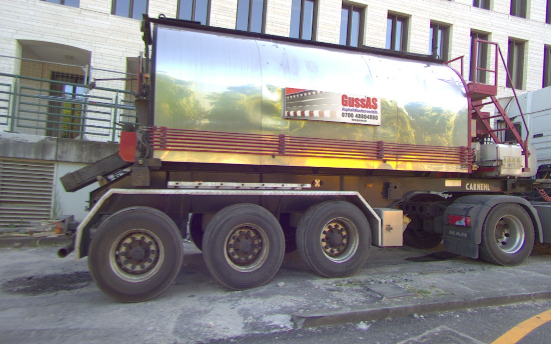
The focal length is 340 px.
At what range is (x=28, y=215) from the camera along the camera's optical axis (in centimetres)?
698

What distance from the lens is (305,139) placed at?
467 centimetres

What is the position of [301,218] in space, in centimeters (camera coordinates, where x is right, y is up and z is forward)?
(35, -60, 456)

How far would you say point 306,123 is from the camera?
4.72 meters

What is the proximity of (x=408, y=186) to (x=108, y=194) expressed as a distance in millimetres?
4618

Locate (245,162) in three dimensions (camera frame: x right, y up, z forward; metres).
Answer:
(-0.41, 0.12, 4.50)

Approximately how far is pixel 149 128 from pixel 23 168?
4.83 meters

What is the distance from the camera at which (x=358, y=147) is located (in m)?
4.92

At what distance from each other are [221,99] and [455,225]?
433 cm

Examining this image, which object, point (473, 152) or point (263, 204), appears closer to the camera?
point (263, 204)

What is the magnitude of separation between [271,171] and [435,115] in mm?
2697

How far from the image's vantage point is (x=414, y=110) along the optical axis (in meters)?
5.38

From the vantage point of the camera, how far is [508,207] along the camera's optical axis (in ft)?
18.4

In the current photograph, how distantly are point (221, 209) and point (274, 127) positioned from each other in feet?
4.21

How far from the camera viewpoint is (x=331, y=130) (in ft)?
15.7

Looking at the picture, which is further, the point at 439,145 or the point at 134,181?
the point at 439,145

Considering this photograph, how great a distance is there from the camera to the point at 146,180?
4.09m

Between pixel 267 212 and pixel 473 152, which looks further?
pixel 473 152

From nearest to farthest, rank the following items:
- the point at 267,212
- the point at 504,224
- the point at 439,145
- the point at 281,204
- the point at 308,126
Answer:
1. the point at 267,212
2. the point at 308,126
3. the point at 281,204
4. the point at 439,145
5. the point at 504,224

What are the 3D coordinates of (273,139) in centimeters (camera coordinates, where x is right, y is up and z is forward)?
(-3, 42, 453)

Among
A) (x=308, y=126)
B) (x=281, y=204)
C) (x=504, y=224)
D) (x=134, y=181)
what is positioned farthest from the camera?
(x=504, y=224)

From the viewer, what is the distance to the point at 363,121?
16.2ft

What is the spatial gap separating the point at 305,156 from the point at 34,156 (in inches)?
232
